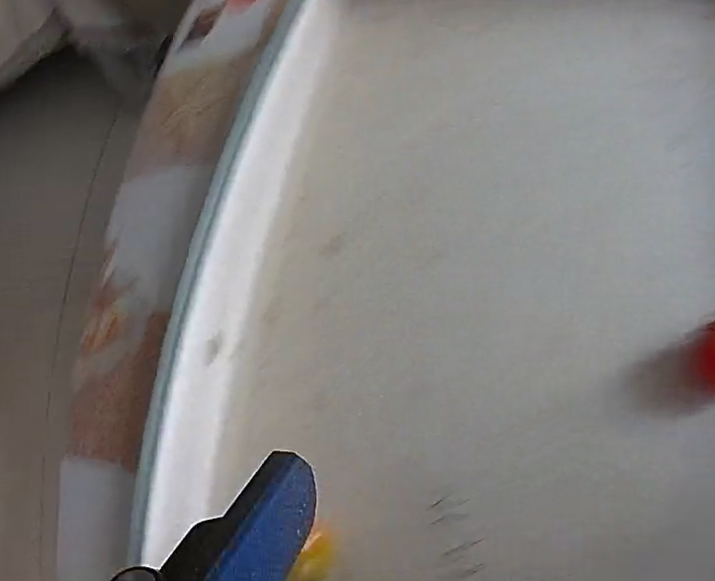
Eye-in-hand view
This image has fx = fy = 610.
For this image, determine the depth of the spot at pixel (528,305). 17.6 cm
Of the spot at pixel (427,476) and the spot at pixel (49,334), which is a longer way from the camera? the spot at pixel (49,334)
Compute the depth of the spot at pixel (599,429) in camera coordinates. 15.5 cm
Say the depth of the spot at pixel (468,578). 15.5 cm
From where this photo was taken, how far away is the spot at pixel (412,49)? 23.3 cm
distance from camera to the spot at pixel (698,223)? 16.4 cm
